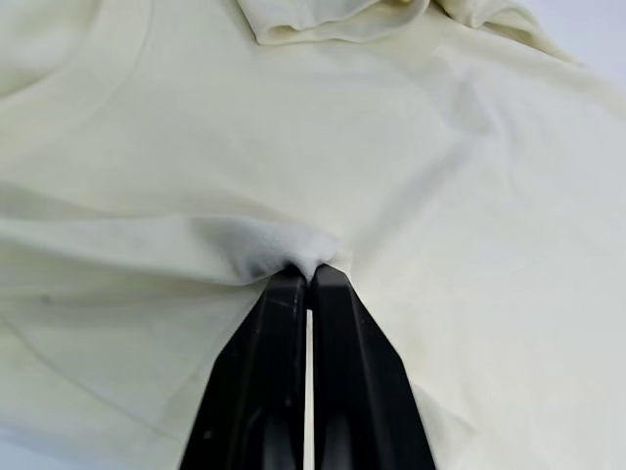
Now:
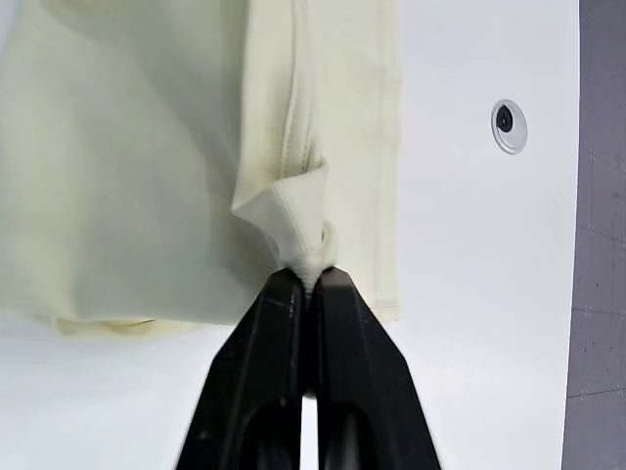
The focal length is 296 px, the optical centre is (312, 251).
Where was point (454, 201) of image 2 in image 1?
out of view
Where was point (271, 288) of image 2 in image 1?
on the gripper
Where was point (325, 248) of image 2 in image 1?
moved
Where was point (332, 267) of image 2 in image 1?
on the gripper
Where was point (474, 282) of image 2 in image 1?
out of view
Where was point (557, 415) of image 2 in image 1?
out of view
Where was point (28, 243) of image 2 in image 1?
hidden
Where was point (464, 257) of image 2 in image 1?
out of view
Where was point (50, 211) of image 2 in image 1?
hidden
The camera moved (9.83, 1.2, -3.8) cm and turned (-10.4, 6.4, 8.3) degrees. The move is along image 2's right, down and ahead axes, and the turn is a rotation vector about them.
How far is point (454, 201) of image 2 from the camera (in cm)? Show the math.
Same point in image 1: out of view, so can't triangulate
Depth ~ 28.6 cm
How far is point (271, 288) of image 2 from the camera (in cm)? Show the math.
Same point in image 1: it moves with the camera, so can't triangulate
Depth ~ 7.3 cm
